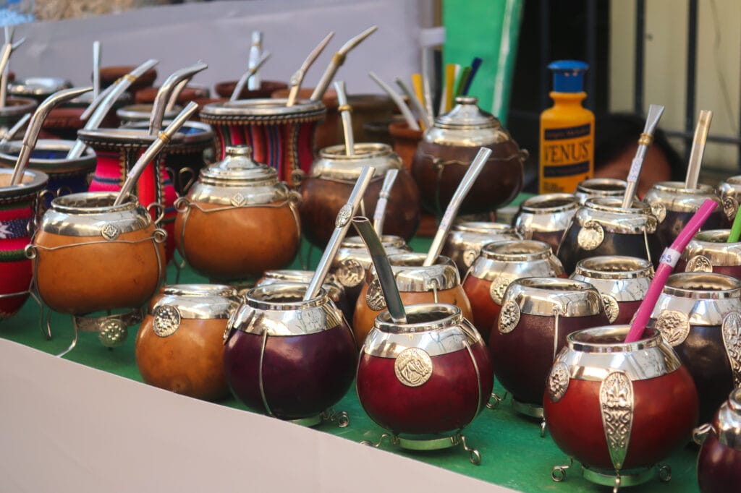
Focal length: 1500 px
Relative to the camera, the surface at (540, 259) sits at a depth of 105 cm.
Checking the decorative silver medallion at pixel (616, 414) against the gourd with silver base at pixel (97, 261), the one with less depth is the decorative silver medallion.
The image puts the blue and yellow bottle at pixel (566, 131) at a depth of 145 cm.
Of the pink plastic straw at pixel (667, 269) and the surface at (90, 387), the more remote from the camera is the surface at (90, 387).
Along the camera's viewing axis, the surface at (15, 252) is 119 cm out.
The gourd with silver base at pixel (97, 261) and the decorative silver medallion at pixel (616, 414) are 45 cm apart.
